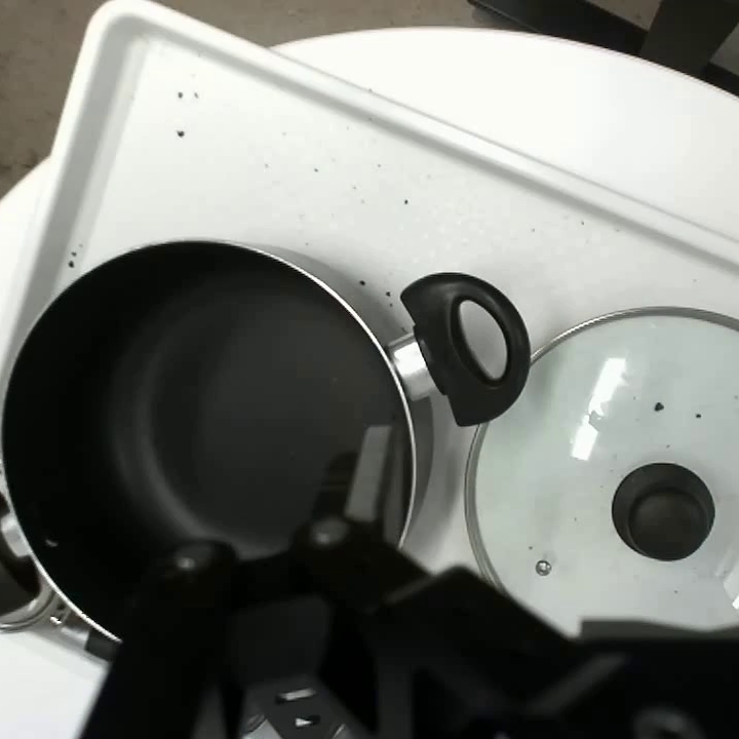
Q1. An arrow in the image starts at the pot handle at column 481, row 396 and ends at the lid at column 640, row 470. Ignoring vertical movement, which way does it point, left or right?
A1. right

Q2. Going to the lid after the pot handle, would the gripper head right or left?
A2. right

